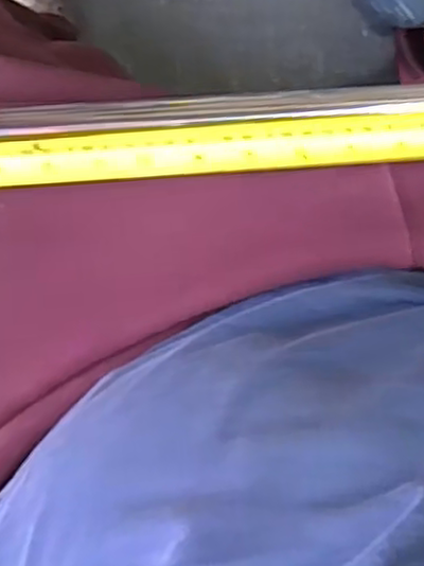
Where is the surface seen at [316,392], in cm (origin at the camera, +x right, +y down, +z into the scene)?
(4.1, 4.1, 30.0)

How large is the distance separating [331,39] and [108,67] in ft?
0.591

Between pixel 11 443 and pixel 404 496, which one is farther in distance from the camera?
pixel 11 443

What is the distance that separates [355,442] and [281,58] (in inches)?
13.60

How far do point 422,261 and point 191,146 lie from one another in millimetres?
132

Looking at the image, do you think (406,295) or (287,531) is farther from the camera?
(406,295)

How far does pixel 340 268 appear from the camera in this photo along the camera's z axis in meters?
0.378

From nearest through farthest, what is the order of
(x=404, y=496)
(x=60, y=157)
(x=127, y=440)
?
(x=404, y=496)
(x=127, y=440)
(x=60, y=157)

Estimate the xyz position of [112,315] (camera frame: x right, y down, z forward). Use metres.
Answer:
(-0.051, 0.015, 0.380)

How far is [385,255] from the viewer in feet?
1.231

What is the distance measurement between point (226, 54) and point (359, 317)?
279mm

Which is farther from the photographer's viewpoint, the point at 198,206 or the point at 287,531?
the point at 198,206

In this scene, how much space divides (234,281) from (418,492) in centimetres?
14.7

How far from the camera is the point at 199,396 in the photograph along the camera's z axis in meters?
0.308

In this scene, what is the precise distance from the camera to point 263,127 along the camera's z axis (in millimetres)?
355

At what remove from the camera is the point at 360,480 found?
274 millimetres

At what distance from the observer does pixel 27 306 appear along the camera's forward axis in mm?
381

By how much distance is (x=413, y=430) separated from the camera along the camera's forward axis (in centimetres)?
28.3

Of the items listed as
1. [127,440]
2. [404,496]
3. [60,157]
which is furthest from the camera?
[60,157]

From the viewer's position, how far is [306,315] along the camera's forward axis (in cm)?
33.9

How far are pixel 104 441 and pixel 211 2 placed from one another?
0.348 metres

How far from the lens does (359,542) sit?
0.260m

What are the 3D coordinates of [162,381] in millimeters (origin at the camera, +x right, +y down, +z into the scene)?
(-21, 40, 322)
